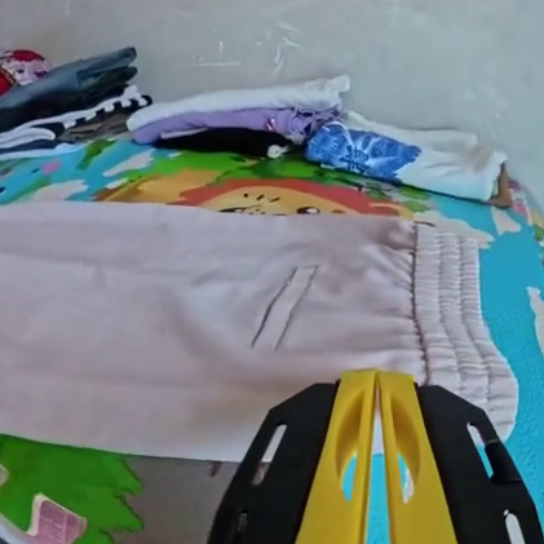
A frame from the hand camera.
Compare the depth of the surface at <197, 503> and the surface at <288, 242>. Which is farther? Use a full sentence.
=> Of the surface at <197, 503> and the surface at <288, 242>, the one with the larger depth is the surface at <288, 242>.
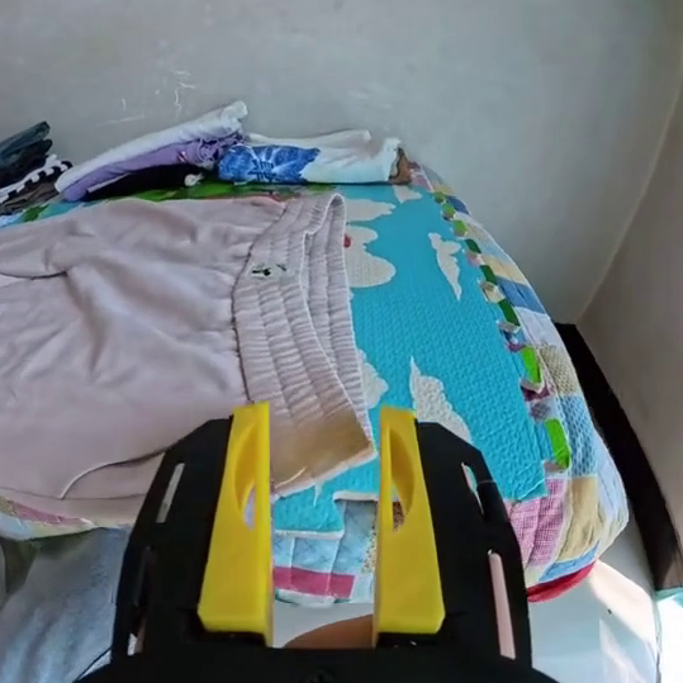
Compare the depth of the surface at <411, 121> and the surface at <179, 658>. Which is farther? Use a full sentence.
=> Of the surface at <411, 121> and the surface at <179, 658>, the one with the larger depth is the surface at <411, 121>.
